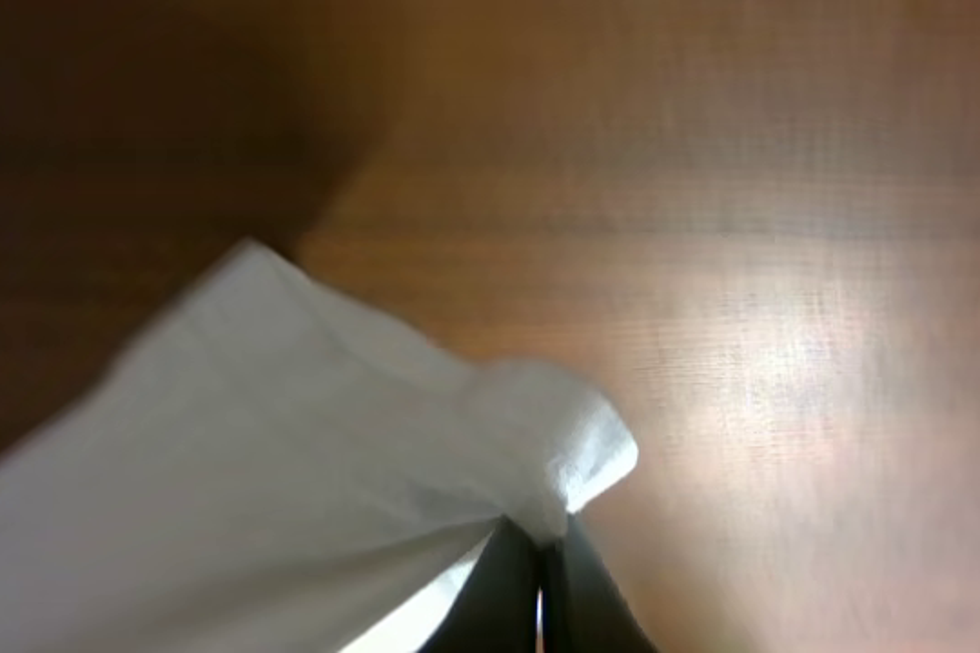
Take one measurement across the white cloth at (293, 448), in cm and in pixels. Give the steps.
True span: about 21.0 cm
Edge pixels: (20, 448), (636, 448)
Apparent span = 636 - 20 = 616 px
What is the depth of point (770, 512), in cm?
25.0
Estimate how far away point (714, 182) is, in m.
0.17
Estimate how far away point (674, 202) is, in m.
0.18
